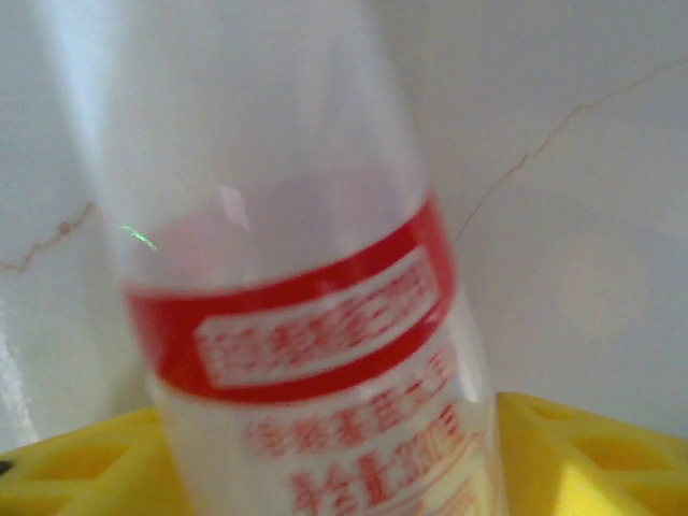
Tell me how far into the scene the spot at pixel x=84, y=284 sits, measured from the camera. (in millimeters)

79

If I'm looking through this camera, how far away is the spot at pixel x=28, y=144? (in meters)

0.068

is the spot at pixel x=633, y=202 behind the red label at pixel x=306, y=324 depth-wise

yes

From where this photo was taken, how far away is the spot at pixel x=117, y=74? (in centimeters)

6.8

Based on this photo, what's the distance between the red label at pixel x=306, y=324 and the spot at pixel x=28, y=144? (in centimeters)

5.4

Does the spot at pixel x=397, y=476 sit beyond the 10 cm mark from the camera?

no

